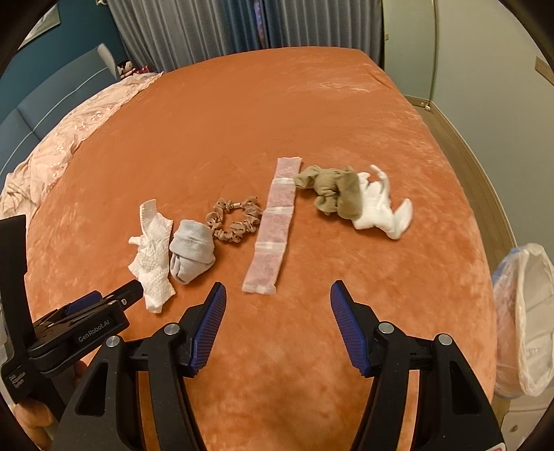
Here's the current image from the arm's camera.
the surface at x=429, y=350 depth value	6.8 cm
the surface at x=325, y=219 camera depth	27.4 cm
the surface at x=139, y=86 distance from viewpoint	102.2 cm
distance from camera to the surface at x=294, y=79	56.3 cm
Distance (the surface at x=294, y=79, the surface at x=139, y=86)	126.9 cm
the surface at x=222, y=86 depth estimate	62.2 cm
the surface at x=323, y=170 z distance from camera	26.9 cm
distance from the surface at x=296, y=195 to the surface at x=429, y=350	25.9 cm
